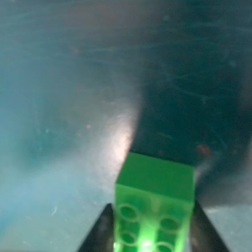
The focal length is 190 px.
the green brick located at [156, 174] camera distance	0.08 meters
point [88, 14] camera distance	0.07 meters
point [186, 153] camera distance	0.08 meters
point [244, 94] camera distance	0.06 meters
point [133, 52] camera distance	0.07 meters
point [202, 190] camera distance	0.09 meters
